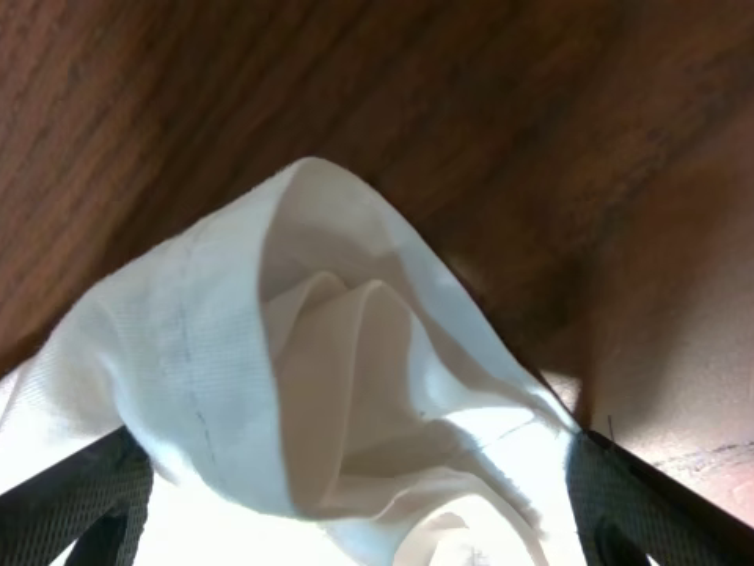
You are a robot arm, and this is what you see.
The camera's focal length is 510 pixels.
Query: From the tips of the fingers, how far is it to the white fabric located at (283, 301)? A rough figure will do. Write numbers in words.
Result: four centimetres
